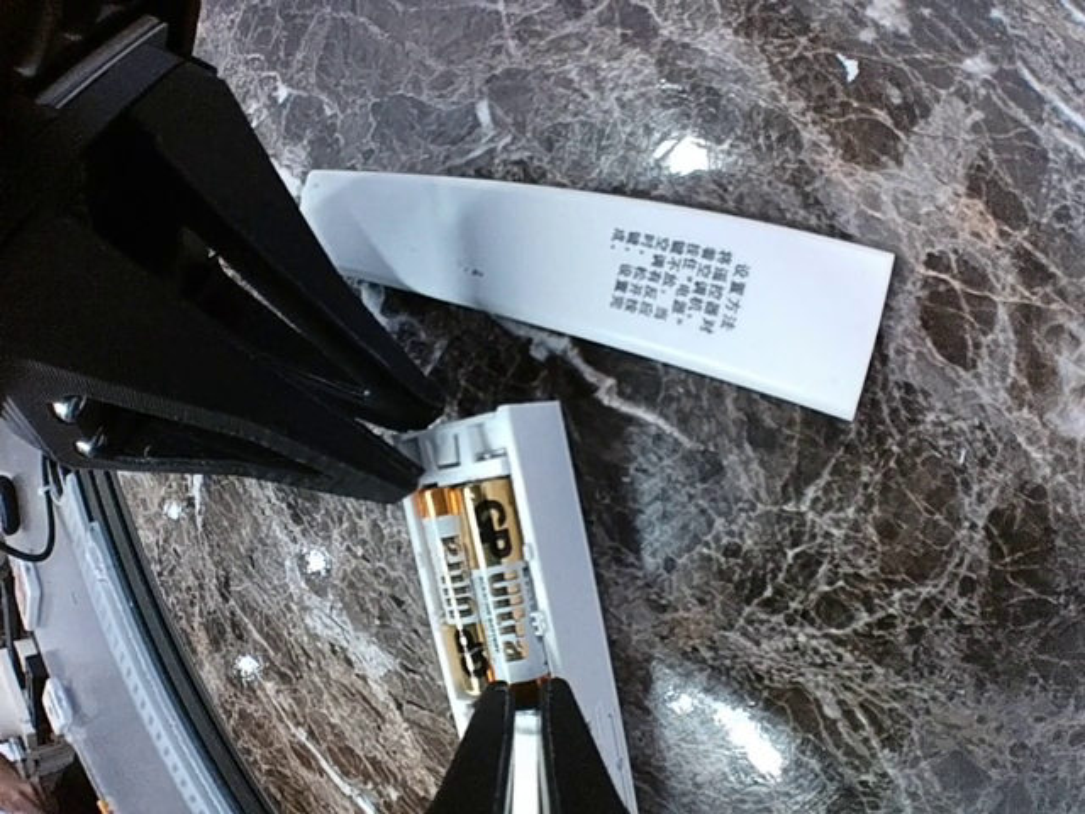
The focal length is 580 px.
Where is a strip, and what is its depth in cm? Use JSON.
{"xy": [592, 278], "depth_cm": 10.8}
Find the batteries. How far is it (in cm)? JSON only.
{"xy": [484, 577], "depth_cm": 10.1}
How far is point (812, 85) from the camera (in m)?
0.087
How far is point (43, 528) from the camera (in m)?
0.383
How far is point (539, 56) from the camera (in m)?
0.117
